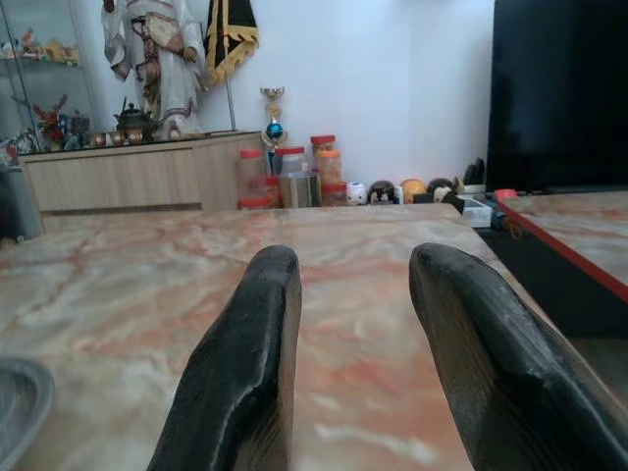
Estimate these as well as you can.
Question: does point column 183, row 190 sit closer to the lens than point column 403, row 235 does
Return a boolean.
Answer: False

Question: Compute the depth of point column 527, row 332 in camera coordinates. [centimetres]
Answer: Around 6.1 centimeters.

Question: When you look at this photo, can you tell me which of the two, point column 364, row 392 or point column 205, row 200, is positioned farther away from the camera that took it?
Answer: Point column 205, row 200.

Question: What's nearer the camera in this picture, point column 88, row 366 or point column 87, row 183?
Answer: Point column 88, row 366.

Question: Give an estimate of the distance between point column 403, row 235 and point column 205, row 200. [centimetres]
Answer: Around 66.0 centimeters.

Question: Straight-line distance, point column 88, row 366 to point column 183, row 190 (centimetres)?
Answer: Around 81.6 centimeters.

